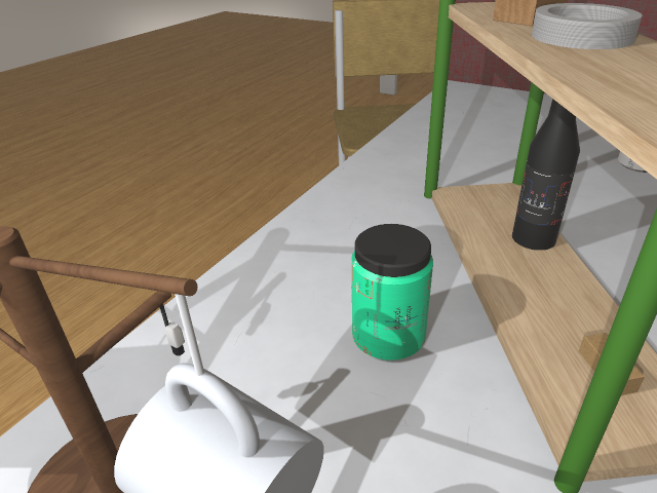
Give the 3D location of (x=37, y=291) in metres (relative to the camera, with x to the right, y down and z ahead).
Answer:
(-0.176, 0.027, 0.319)

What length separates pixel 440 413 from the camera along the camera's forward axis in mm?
502

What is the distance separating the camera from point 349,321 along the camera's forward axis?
614mm

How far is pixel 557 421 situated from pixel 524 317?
14.1cm

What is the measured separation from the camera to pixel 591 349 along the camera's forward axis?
51.5cm

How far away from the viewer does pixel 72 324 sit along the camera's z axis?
1739 millimetres

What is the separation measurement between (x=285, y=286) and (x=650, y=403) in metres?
0.423

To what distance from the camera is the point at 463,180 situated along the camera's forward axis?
900 millimetres

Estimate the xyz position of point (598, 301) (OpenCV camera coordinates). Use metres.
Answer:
(0.323, 0.066, 0.603)

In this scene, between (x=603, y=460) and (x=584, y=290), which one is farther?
(x=584, y=290)

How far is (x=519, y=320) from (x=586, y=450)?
203 millimetres

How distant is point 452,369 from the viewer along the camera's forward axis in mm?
547

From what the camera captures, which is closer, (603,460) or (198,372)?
(198,372)

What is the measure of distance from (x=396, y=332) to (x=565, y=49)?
320 millimetres

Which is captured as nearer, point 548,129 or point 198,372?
point 198,372

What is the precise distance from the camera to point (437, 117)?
2.526ft

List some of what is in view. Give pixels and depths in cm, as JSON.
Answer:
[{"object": "mug", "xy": [207, 445], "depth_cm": 24.9}, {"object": "bottle", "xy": [547, 180], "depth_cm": 63.5}, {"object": "jar", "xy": [390, 291], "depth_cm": 49.9}]

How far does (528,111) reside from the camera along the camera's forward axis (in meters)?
0.780
